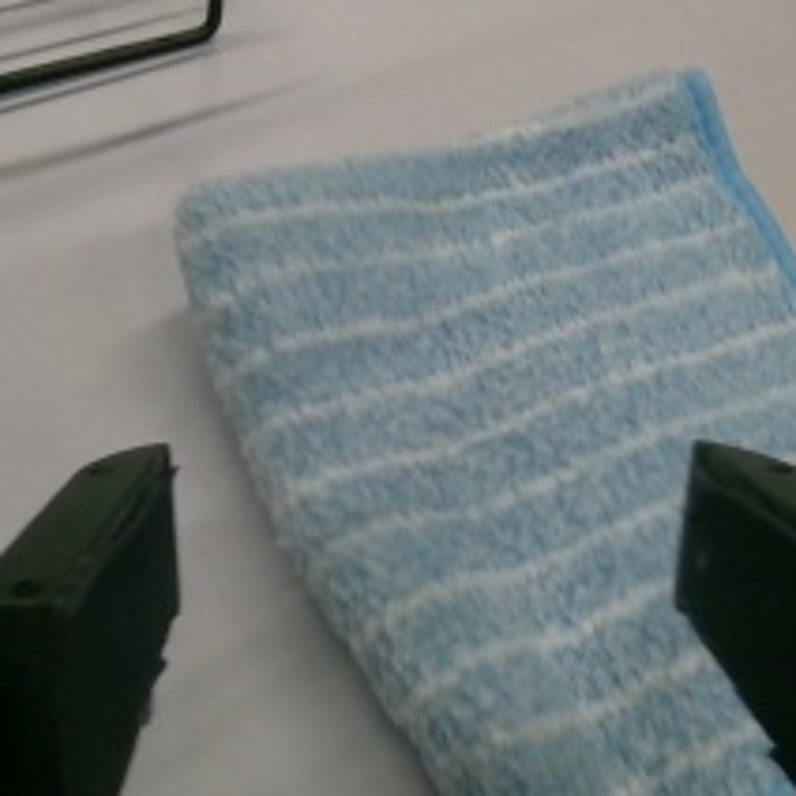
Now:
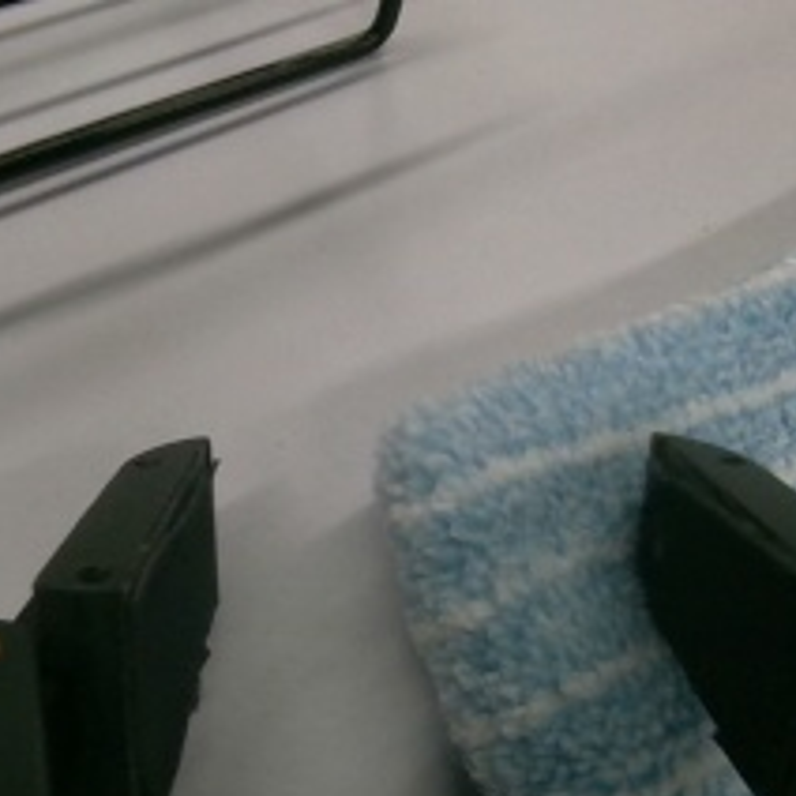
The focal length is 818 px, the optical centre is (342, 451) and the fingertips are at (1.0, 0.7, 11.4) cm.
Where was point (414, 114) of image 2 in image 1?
[233, 79]
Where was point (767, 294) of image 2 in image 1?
[434, 155]
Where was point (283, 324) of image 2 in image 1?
[130, 198]
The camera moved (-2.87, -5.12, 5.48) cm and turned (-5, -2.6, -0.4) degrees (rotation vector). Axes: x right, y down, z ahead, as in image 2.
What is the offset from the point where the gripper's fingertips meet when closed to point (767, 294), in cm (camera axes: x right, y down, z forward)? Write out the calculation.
Same point in image 1: (434, 155)
Lens distortion: small
Corrected for the turn = (434, 155) rotated by (5, 2.6, 0.4) degrees = (478, 70)
Parallax in x = 478 − 767 = -289 px
Pixels from centre = 478 − 342 = 136 px
Depth = (focal length × move right − pixels from centre × move ahead) / parallax = (818 × (-2.87) − 136 × 5.48) / (-289) = (-2347.66 − 745.28) / (-289) = -3092.94 / (-289) = 10.7 cm
Right of the camera = (x − centre x) × depth / focal length = (767 − 342) × 10.7 / 818 = 5.6 cm
Down from the camera = (y − centre y) × depth / focal length = (294 − 451) × 10.7 / 818 = -2.1 cm
From the fingertips = (right, down, depth) − fingertips = (5.6, -2.1, 10.7) − (1.0, 0.7, 11.4) = (4.6, -2.8, -0.7) cm
Is that point where the fingertips would close? no
